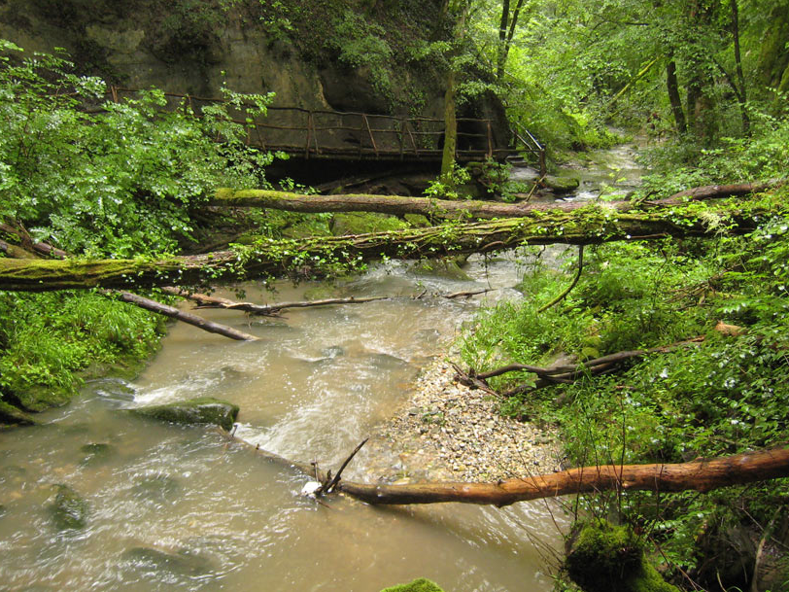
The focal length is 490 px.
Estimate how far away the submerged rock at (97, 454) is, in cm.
498.8
